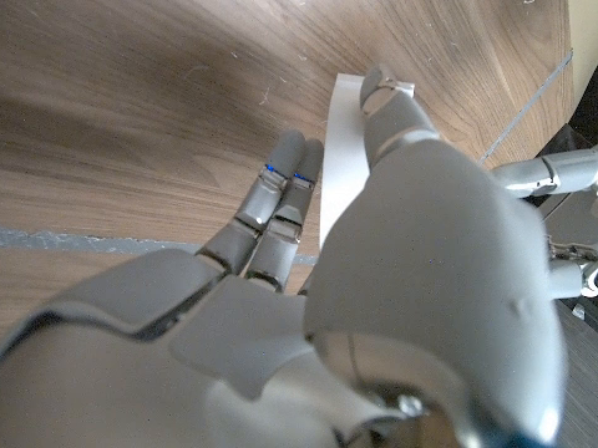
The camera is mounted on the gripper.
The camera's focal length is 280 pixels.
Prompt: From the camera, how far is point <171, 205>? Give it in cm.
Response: Its depth is about 27.8 cm.

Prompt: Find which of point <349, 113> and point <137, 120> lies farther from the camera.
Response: Point <137, 120> is the farther one.

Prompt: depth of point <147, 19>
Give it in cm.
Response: That's 19.2 cm.

